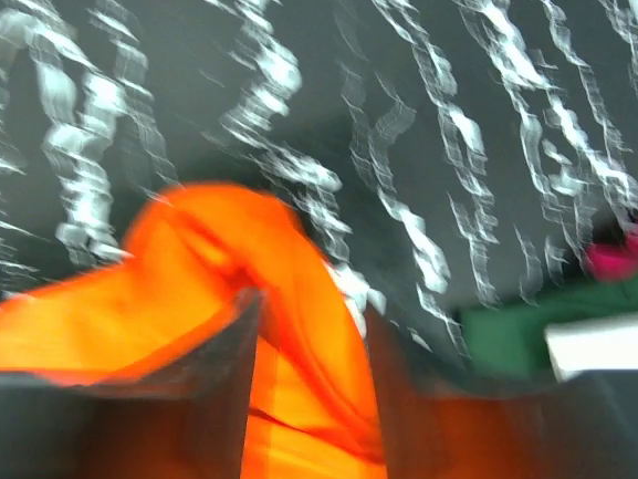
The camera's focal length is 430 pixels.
The estimated depth of the spot at x=532, y=238 from the camera is 0.283 m.
Looking through the camera, the spot at x=282, y=20 is about 0.272 m away.
Seen from the camera, the spot at x=320, y=321 lies at a depth of 0.250 m.
The range from the camera to the spot at x=494, y=136 is 0.284 m.
The estimated depth of the spot at x=69, y=142 from the camera is 0.254 m.
